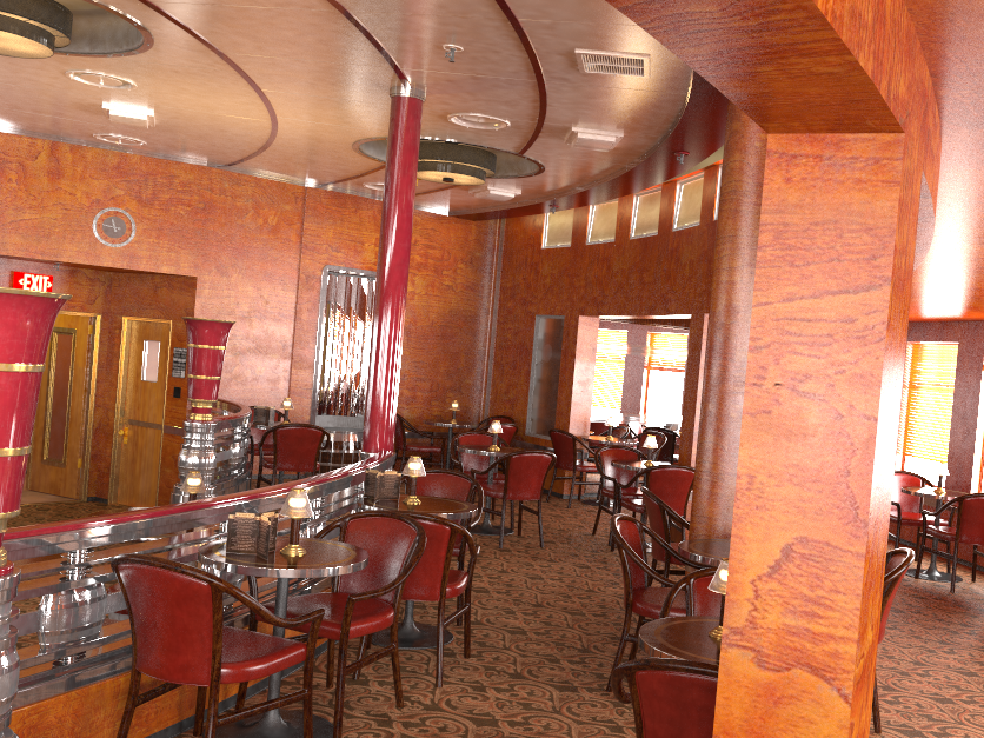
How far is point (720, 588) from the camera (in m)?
3.31
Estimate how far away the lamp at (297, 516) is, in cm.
406.8
